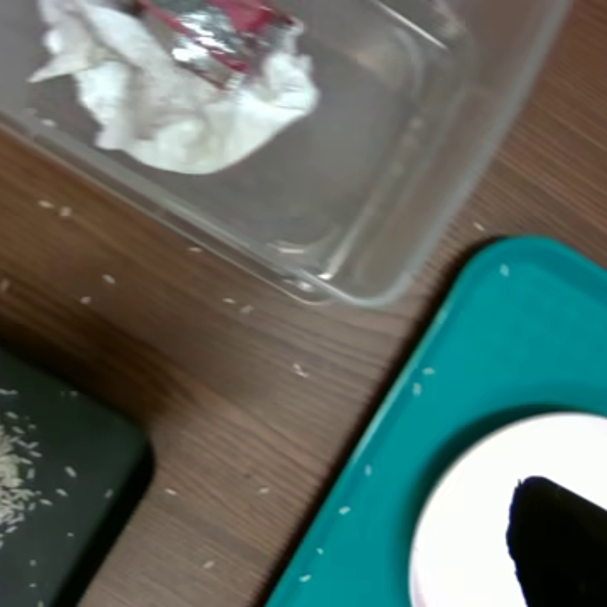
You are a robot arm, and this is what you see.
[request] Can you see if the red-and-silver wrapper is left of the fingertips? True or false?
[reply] True
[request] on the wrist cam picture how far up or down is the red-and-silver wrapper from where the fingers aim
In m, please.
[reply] 0.074 m up
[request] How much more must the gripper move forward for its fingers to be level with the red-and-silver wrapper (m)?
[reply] Roughly 0.225 m
